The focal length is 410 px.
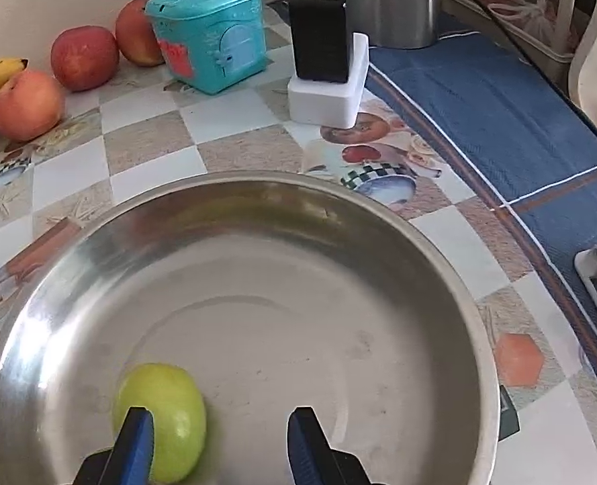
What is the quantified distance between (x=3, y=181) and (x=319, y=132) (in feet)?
0.88

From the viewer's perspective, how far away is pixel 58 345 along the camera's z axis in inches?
7.27

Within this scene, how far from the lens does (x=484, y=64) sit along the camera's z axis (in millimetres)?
366

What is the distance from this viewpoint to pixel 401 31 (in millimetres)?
370

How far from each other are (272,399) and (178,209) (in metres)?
0.11

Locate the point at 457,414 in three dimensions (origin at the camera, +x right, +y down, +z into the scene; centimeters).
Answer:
(6.9, 6.7, 15.1)

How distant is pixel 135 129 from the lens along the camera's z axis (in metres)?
0.31

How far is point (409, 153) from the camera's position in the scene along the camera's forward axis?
275mm

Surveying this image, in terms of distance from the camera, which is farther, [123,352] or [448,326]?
[123,352]

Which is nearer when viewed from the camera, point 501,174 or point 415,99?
point 501,174

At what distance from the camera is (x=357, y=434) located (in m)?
0.17

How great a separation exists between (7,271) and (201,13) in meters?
0.23

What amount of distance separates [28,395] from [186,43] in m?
0.27

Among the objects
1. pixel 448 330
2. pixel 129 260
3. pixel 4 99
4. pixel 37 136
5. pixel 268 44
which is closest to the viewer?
pixel 448 330

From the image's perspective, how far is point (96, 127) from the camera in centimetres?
31.7

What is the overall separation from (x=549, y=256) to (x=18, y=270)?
0.34 m

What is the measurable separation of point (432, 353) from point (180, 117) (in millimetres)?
255

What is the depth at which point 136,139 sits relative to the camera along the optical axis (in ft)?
0.98

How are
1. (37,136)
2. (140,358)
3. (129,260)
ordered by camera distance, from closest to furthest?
(140,358) < (129,260) < (37,136)

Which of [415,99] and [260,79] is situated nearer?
[415,99]

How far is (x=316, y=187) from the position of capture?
213 mm

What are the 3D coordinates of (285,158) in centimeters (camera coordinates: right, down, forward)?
(-0.8, -5.7, 27.4)

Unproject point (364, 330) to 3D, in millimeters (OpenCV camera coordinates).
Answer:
(33, 42, 195)
